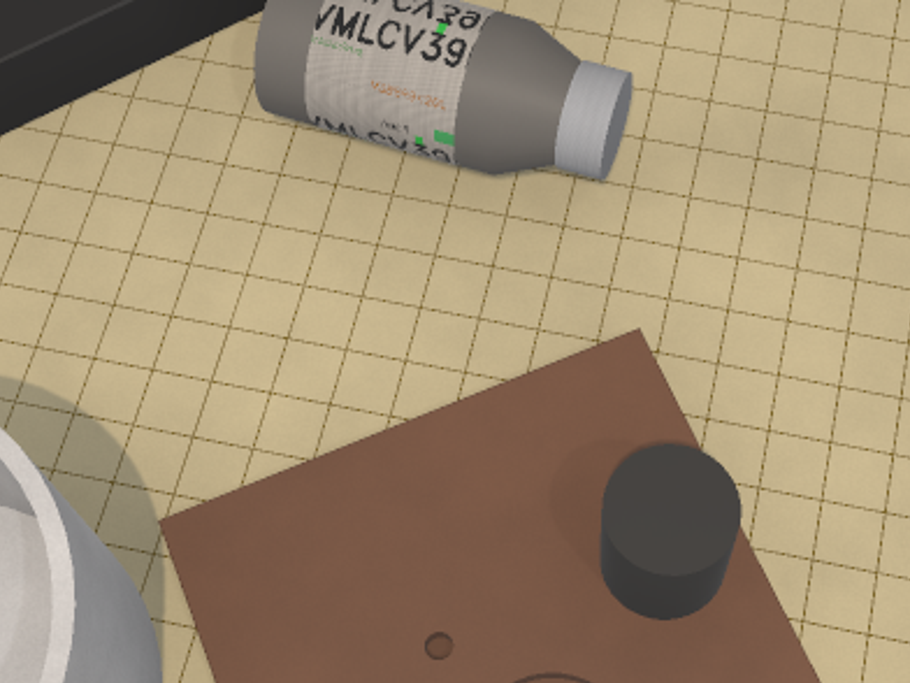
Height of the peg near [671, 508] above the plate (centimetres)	4
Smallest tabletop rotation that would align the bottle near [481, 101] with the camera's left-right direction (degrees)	20
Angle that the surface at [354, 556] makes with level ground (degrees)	0
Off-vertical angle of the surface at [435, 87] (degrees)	50
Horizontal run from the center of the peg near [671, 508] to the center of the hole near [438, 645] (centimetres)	6
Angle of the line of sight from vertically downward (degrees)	26
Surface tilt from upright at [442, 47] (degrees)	79
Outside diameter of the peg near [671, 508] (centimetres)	3
